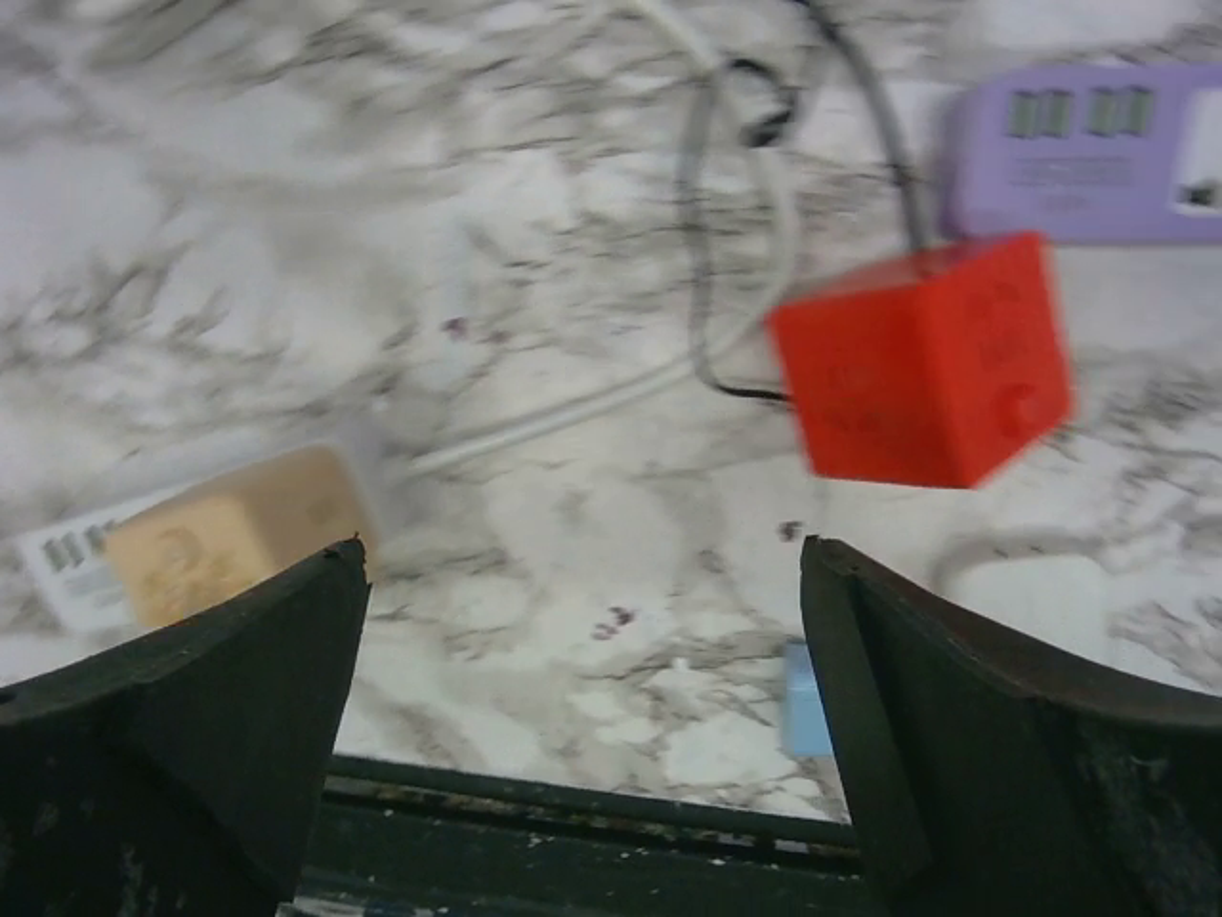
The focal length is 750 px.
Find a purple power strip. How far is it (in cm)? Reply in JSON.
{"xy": [1075, 151], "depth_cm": 21.9}
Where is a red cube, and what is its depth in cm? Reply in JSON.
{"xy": [927, 367], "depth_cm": 19.5}
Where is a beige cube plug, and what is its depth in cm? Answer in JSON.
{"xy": [193, 553], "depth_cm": 22.7}
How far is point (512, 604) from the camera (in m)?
0.324
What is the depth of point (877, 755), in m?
0.109
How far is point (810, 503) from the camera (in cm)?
29.4
